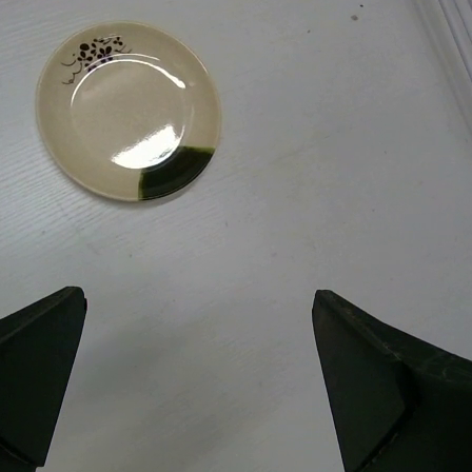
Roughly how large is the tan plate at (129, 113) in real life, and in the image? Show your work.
Actual span ≈ 15.3 cm
Opposite edges: (86, 29), (168, 193)
Span in pixels = √((168 − 86)² + (193 − 29)²) = 183 px
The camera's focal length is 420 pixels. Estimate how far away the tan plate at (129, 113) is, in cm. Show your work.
Distance = focal length × actual span / span in pixels = 420 × 15.3 / 183 = 35.1 cm
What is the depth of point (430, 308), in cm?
43.1
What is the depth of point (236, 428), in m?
0.376
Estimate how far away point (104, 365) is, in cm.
34.9
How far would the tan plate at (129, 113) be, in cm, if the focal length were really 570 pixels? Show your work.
Distance = focal length × actual span / span in pixels = 570 × 15.3 / 183 = 47.7 cm
